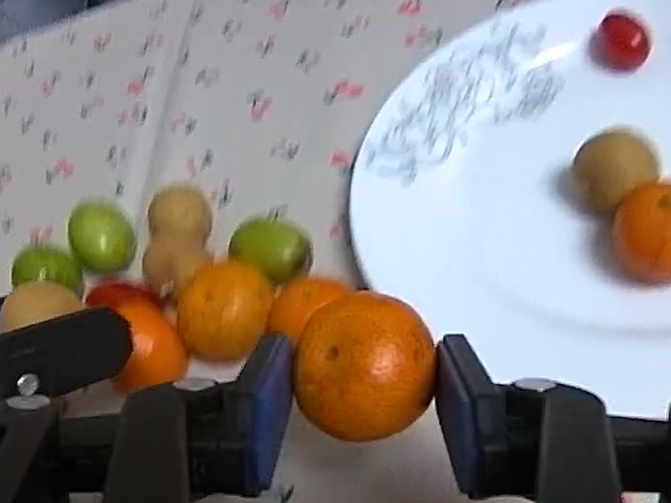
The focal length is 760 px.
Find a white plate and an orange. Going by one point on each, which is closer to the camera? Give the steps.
White plate: at (469, 226), depth: about 25.8 cm
Orange: at (367, 359), depth: about 13.5 cm
Depths: 13.5 < 25.8
Closer to the camera: orange
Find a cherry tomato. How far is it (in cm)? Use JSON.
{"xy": [621, 38], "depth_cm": 28.5}
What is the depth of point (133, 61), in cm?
41.7
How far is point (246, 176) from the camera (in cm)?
32.1
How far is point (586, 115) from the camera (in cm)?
28.1
